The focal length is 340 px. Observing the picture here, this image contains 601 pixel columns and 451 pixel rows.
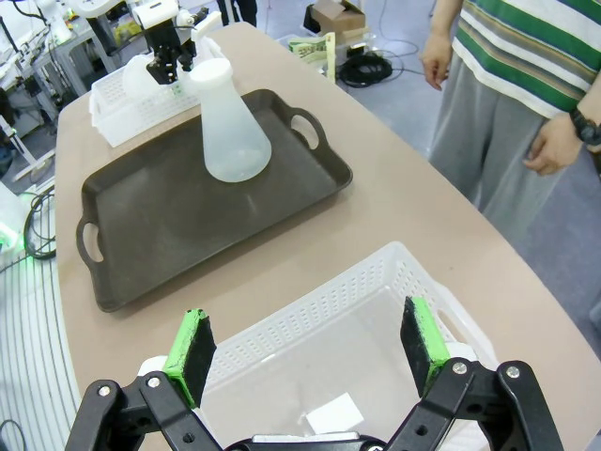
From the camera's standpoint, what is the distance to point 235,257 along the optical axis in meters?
0.43

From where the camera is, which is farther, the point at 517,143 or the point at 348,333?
the point at 517,143

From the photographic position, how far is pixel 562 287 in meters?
1.22

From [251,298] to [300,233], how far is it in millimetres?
106

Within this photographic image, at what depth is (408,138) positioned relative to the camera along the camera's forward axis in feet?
5.64

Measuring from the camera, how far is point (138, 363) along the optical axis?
370mm

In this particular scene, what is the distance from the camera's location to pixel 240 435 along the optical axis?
0.32 m

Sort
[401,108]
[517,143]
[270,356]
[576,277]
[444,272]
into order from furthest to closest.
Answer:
1. [401,108]
2. [576,277]
3. [517,143]
4. [444,272]
5. [270,356]

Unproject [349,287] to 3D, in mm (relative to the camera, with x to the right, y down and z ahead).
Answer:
(50, 56, 347)

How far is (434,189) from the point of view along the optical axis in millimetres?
456

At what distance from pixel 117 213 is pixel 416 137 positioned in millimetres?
1604

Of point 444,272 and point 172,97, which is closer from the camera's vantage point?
point 444,272

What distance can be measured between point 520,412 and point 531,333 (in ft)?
1.16

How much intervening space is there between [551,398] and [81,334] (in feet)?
2.02

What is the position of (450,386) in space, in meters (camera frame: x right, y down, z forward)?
(0.040, 0.041, 0.079)

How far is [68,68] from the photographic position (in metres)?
1.71

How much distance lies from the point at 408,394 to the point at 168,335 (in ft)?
0.94

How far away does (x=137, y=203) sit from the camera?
50.3 cm

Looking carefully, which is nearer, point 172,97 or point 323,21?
point 172,97

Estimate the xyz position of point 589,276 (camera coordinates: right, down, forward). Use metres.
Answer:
(1.384, 0.206, 1.209)

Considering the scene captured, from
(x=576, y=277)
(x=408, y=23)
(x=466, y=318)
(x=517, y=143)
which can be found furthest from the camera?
(x=408, y=23)

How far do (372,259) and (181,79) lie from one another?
21.04 inches

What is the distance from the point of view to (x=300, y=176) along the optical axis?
490mm
